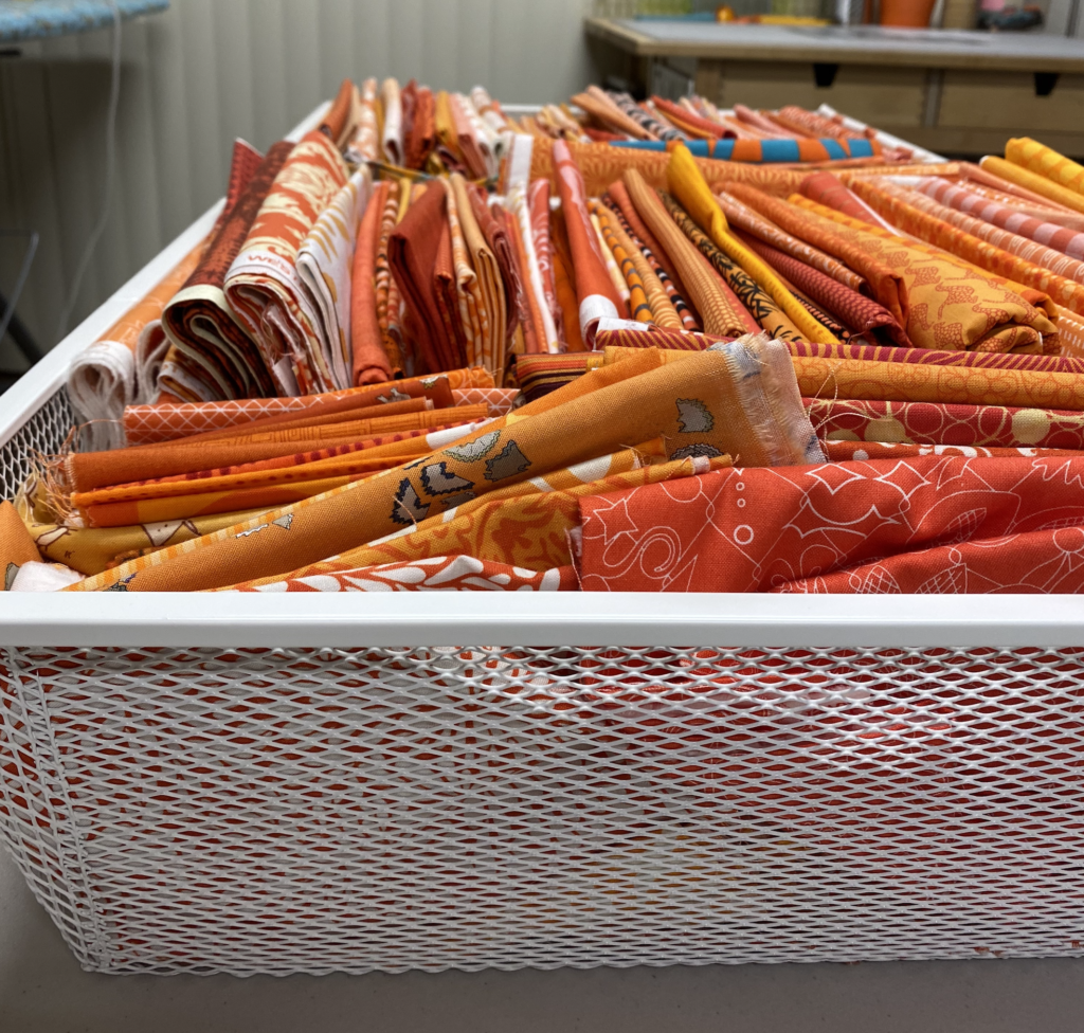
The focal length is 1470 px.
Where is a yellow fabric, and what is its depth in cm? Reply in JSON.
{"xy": [734, 248], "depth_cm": 76.1}
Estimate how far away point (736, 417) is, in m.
0.551
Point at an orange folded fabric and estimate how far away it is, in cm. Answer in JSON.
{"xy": [365, 300], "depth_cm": 70.8}
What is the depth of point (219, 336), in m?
0.650
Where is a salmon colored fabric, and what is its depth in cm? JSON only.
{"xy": [512, 456], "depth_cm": 54.2}
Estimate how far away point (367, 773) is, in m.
0.519
